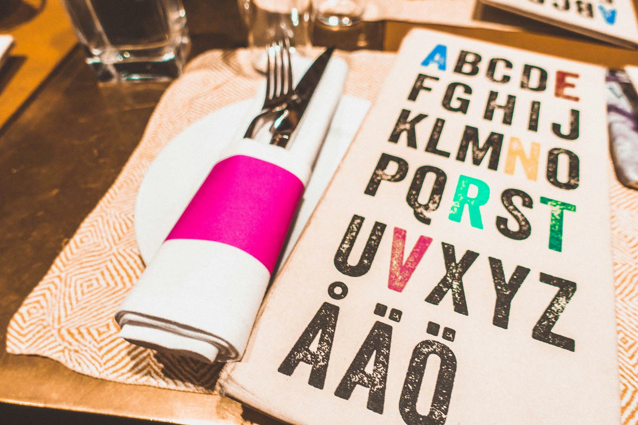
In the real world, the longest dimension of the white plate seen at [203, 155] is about 18 centimetres.
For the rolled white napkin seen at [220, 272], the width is 6 centimetres.
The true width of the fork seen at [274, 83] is 2 centimetres.
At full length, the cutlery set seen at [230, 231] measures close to 20 centimetres.
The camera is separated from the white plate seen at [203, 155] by 34 centimetres.
